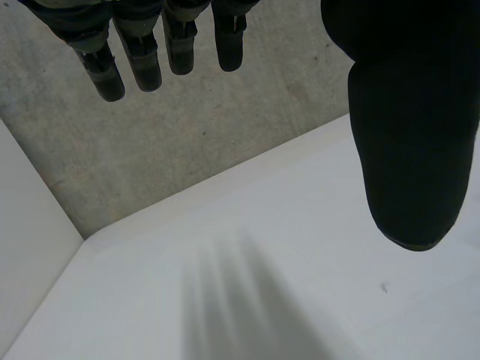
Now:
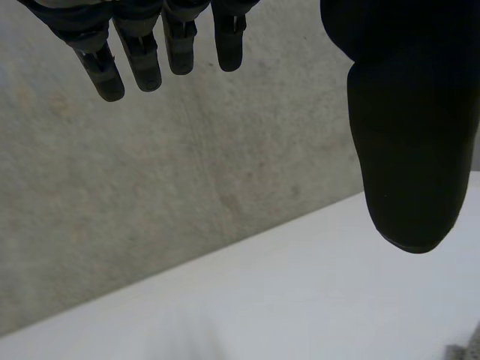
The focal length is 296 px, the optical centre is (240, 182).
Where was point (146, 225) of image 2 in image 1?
[216, 119]
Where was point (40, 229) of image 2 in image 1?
[123, 129]
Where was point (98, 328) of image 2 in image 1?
[189, 206]
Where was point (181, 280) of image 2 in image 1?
[257, 166]
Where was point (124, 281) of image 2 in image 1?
[202, 175]
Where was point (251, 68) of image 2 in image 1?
out of view
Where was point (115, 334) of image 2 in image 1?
[206, 207]
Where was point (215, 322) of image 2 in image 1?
[300, 185]
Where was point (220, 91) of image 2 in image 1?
out of view
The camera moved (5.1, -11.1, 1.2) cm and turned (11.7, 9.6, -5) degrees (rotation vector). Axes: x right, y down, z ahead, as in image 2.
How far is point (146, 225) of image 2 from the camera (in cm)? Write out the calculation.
In image 1: (216, 119)
Lens distortion: small
Corrected for the turn = (216, 119) rotated by (-11.7, -9.6, 5) degrees = (169, 176)
Disparity in y = 176 − 225 = -49 px
Pixels from centre = 176 − 182 = -6 px
Depth = (focal length × move down − pixels from centre × move ahead) ÷ disparity = (296 × (-11.1) − (-6) × 1.2) ÷ (-49) = (-3285.6 − (-7.2)) ÷ (-49) = -3278.4 ÷ (-49) = 66.9 cm
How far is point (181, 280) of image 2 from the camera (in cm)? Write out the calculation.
In image 1: (257, 166)
Lens distortion: small
Corrected for the turn = (257, 166) rotated by (-11.7, -9.6, 5) degrees = (206, 226)
Disparity in y = 226 − 280 = -54 px
Pixels from centre = 226 − 182 = 44 px
Depth = (focal length × move down − pixels from centre × move ahead) ÷ disparity = (296 × (-11.1) − 44 × 1.2) ÷ (-54) = (-3285.6 − 52.8) ÷ (-54) = -3338.4 ÷ (-54) = 61.8 cm
